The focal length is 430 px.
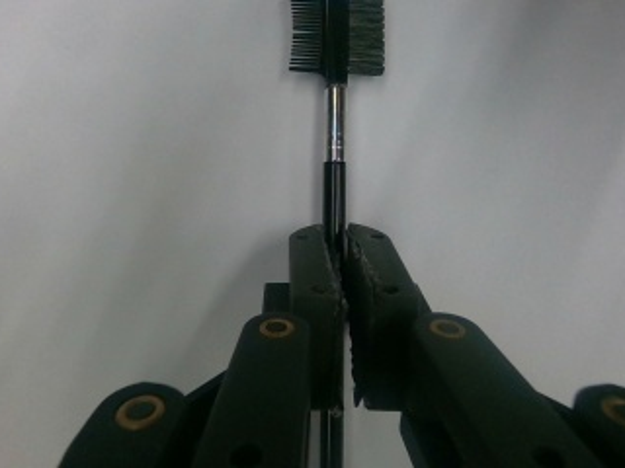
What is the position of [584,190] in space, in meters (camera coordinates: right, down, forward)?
(0.076, -0.012, 0.120)

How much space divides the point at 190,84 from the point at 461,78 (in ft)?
0.25

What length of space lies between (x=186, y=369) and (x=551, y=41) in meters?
0.14

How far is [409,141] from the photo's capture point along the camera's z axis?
119 millimetres

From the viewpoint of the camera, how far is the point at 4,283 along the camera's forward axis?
4.34 inches

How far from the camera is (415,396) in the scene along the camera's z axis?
7.2cm

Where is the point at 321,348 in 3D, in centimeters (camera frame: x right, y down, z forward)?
(0.1, 2.0, 7.5)

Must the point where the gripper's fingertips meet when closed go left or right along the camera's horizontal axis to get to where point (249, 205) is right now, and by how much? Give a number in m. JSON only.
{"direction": "left", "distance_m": 0.023}

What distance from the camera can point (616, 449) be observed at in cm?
5.2

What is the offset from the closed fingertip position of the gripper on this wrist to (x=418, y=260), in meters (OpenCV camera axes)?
(0.023, 0.000, 0.003)

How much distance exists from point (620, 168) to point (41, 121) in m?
0.16

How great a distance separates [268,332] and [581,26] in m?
0.13

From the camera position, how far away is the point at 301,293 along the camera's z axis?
7.3 centimetres

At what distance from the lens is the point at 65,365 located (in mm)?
109

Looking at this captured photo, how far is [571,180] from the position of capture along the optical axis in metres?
0.12

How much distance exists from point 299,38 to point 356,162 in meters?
0.04

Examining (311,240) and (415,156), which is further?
(415,156)

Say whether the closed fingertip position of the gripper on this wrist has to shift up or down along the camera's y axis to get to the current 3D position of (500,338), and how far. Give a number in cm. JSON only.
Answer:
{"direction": "down", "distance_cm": 2.1}

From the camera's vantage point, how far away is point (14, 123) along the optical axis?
0.11 meters

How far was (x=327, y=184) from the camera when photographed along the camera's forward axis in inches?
4.37

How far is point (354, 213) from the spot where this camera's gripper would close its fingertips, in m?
0.01

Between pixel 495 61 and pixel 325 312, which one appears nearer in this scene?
pixel 325 312

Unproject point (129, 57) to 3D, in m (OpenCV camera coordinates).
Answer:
(-0.051, -0.050, 0.117)

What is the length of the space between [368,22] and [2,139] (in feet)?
0.34

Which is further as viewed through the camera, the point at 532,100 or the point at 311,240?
the point at 532,100
